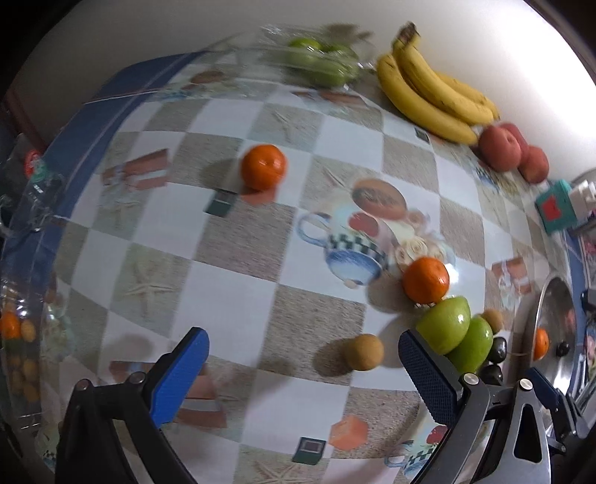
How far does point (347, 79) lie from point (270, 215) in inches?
8.42

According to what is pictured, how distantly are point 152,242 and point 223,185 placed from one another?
0.076 m

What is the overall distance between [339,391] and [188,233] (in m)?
0.163

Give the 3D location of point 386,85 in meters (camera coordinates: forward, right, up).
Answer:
(0.208, 0.105, 0.220)

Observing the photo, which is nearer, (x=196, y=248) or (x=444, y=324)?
(x=444, y=324)

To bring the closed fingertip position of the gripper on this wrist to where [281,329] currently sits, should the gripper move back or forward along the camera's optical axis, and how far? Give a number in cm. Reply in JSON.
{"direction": "forward", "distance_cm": 2.0}

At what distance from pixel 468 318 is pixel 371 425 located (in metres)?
0.107

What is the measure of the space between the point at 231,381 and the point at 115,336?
0.103m

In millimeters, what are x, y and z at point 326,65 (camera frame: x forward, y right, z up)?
(198, 30, 235)

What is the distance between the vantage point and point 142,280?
0.483ft

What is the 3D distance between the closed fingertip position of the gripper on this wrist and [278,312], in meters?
0.028

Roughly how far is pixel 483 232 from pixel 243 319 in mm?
254

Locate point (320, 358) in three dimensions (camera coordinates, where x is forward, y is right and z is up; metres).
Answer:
(0.147, 0.013, -0.066)

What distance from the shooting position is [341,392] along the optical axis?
0.462 feet

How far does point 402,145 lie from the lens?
0.210 metres

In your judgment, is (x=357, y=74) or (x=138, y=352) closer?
(x=138, y=352)

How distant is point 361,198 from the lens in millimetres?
185

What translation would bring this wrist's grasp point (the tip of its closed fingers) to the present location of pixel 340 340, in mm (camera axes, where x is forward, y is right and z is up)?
(21, 27, -20)

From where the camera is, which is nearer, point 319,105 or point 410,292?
point 410,292

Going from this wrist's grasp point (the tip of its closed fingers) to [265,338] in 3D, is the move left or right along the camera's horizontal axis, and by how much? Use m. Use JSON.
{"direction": "left", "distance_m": 0.025}

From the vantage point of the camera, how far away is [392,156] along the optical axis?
20.2 cm

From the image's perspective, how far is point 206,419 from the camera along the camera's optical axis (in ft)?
0.406

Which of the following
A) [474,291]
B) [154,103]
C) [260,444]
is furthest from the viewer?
[154,103]

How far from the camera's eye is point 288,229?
17.1 centimetres

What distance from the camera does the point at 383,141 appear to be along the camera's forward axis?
208 millimetres

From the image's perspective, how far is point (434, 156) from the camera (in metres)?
0.212

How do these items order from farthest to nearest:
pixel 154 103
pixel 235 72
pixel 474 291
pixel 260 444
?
pixel 235 72, pixel 154 103, pixel 474 291, pixel 260 444
